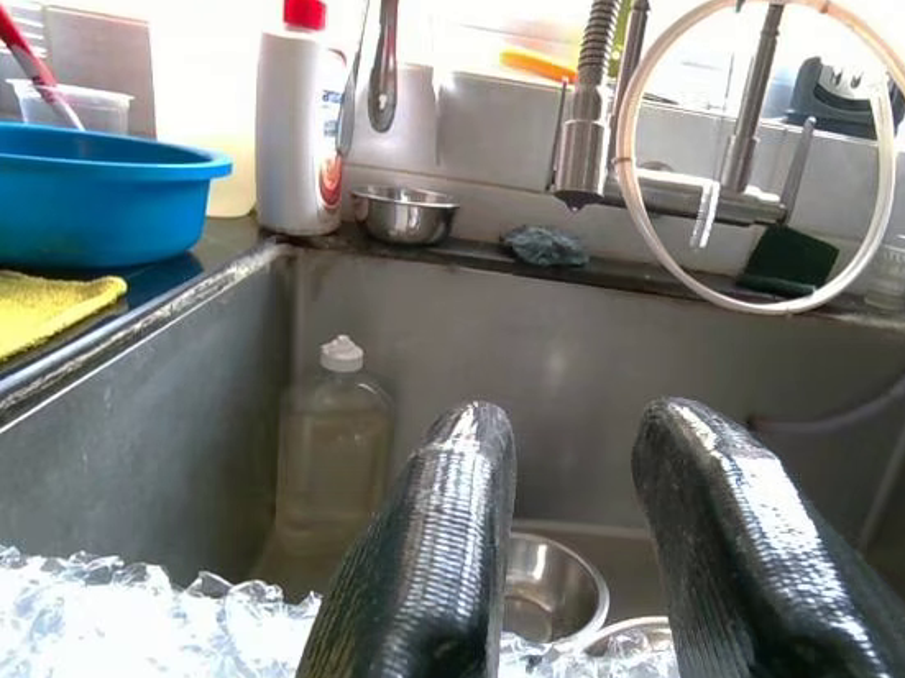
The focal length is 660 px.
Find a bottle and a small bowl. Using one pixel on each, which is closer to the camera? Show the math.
Bottle: at (301, 81), depth ≈ 44.2 cm
Small bowl: at (396, 215), depth ≈ 49.1 cm
Depths: 44.2 < 49.1
Closer to the camera: bottle
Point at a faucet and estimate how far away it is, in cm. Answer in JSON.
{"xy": [582, 176], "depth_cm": 29.4}
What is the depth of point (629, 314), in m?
0.52
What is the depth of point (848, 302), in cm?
54.3
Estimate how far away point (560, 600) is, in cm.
47.2
